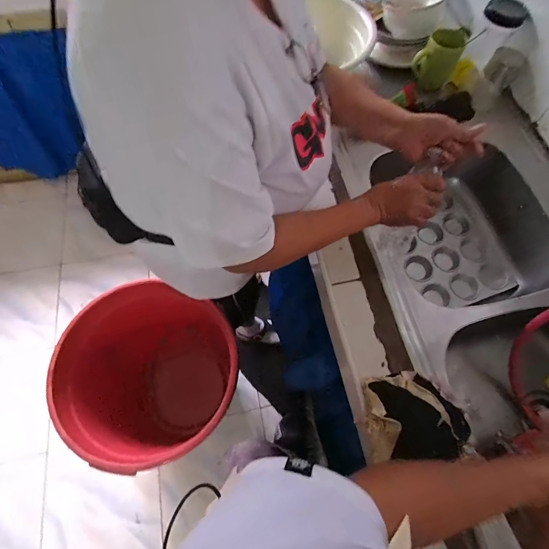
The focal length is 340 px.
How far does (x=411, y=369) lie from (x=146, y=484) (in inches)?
43.70

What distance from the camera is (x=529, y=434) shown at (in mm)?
674

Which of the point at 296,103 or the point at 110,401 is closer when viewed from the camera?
the point at 296,103

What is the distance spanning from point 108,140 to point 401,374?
1.790 feet

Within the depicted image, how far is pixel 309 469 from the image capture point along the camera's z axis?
0.31 metres

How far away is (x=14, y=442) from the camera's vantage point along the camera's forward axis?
4.103 feet

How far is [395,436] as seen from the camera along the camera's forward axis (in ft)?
1.64

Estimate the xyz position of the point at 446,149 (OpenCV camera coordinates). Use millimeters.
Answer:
(273, -198, 540)

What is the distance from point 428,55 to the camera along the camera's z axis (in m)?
0.82

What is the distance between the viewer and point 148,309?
1071mm

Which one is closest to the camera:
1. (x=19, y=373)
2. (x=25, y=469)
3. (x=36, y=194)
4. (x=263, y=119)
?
(x=263, y=119)

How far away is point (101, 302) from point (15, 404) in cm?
73.8

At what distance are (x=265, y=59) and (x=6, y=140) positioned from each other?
1631mm

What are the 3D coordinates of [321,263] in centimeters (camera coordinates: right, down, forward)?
(8.9, -2.2, 65.3)

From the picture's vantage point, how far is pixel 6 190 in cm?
183.0

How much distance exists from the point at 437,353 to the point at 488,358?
0.24 meters

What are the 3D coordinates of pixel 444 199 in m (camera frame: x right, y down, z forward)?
(0.459, -0.203, 0.920)

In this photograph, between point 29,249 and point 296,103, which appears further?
point 29,249

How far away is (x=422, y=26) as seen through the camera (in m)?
0.85

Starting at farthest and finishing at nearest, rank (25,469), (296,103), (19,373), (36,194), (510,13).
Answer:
1. (36,194)
2. (19,373)
3. (25,469)
4. (510,13)
5. (296,103)

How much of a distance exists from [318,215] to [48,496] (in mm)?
1395

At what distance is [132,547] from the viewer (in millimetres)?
1150

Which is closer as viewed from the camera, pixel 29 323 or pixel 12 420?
pixel 12 420
